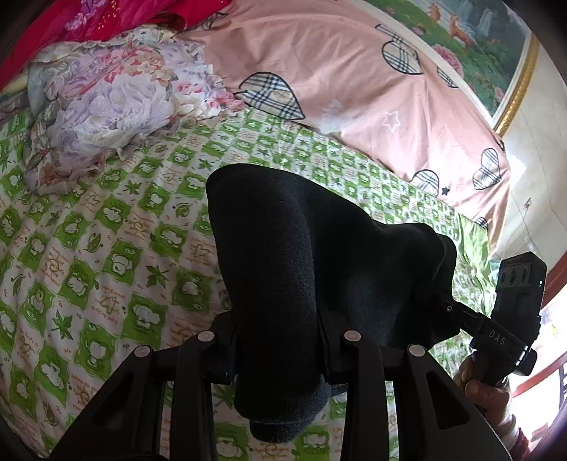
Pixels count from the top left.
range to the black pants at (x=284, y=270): 96 millimeters
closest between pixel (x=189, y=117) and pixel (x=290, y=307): pixel (x=290, y=307)
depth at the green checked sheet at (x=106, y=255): 172 millimeters
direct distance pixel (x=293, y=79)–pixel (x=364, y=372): 553 millimeters
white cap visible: false
